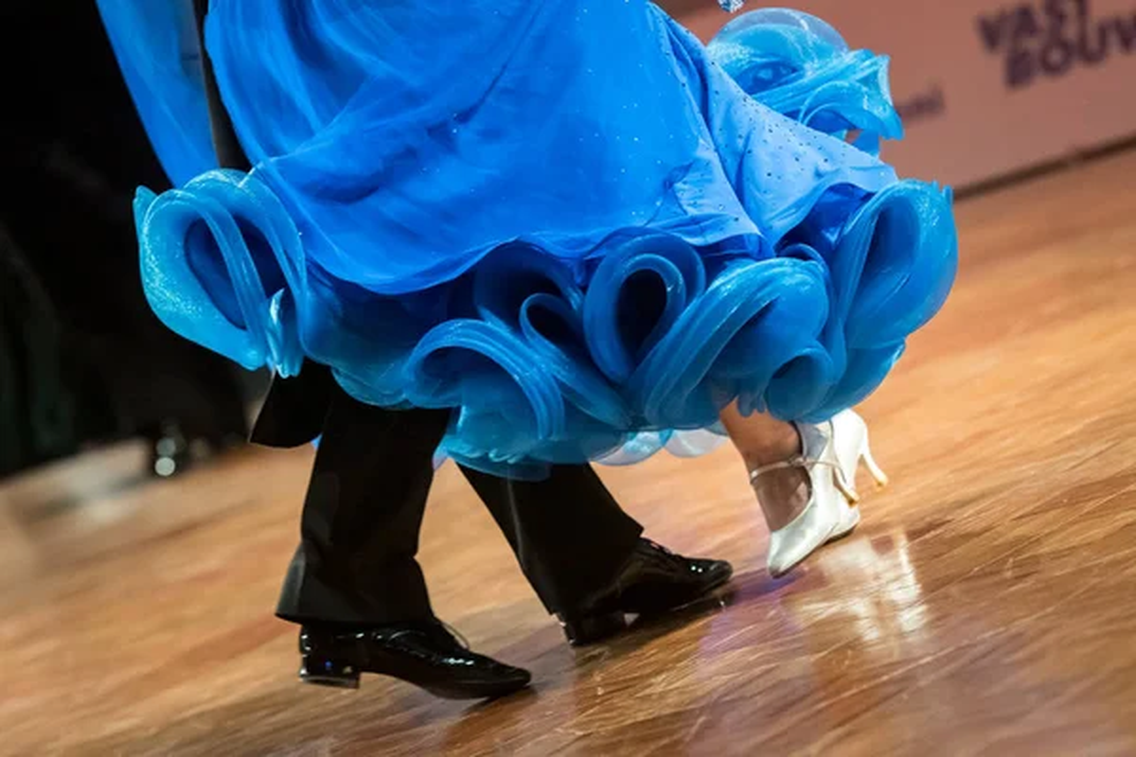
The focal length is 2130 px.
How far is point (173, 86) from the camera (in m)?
2.82
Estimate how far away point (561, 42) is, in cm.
246.3
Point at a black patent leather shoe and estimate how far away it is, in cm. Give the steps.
Pixel: (406, 661)
Endpoints: (300, 648), (531, 676)
Apparent size = √((531 - 300)² + (676 - 648)²) = 233 px
Physical size ≈ 28.0 cm
Depth = focal length · physical size / apparent size = 2130 · 28.0 / 233 = 256.0 cm
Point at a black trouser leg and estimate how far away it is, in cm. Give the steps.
Pixel: (364, 519)
Endpoints: (341, 623), (389, 411)
Apparent size = √((389 - 341)² + (623 - 411)²) = 217 px
Physical size ≈ 26.0 cm
Depth = focal length · physical size / apparent size = 2130 · 26.0 / 217 = 255.2 cm
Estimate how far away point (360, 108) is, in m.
2.44
